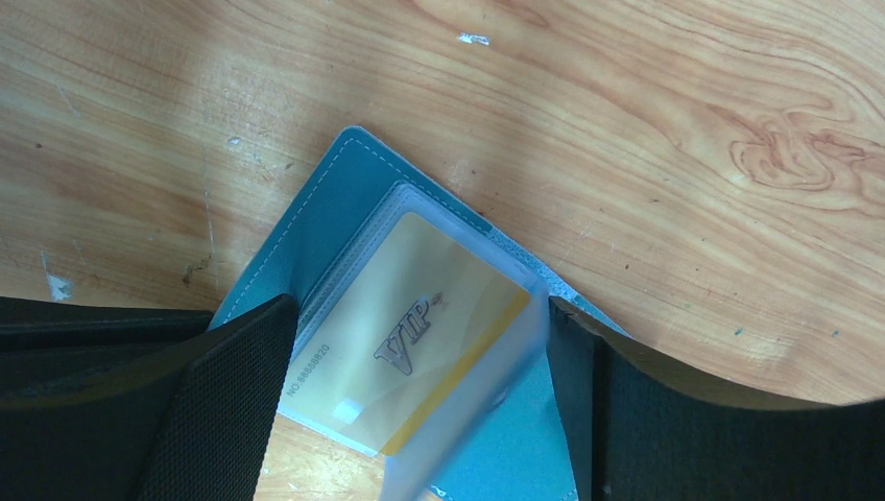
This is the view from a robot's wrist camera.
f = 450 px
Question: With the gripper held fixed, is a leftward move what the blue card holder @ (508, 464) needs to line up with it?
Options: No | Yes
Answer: Yes

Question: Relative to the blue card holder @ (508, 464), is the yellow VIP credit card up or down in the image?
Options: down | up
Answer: up

